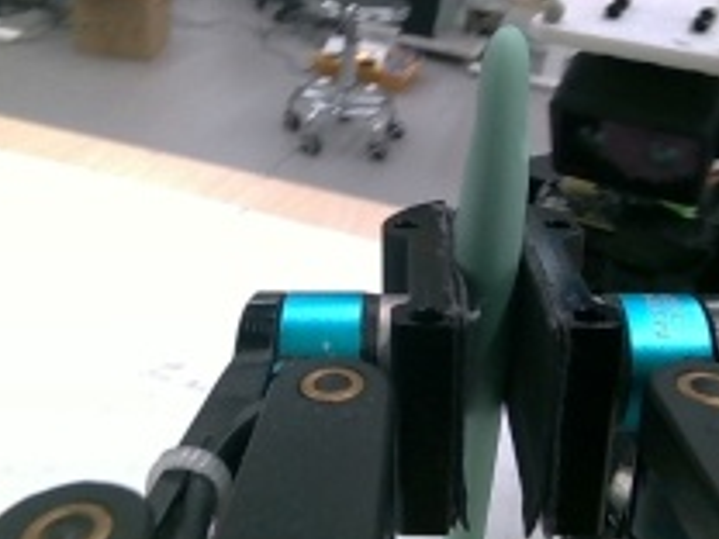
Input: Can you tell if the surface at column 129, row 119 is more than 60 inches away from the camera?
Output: Yep
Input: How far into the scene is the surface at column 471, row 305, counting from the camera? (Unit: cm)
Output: 9.7 centimeters
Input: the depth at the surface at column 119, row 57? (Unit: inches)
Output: 112.9 inches
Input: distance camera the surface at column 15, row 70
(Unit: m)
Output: 2.629 meters
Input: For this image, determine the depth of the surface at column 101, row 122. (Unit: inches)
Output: 91.7 inches
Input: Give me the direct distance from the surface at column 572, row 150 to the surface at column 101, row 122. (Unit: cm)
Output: 233.7 centimeters
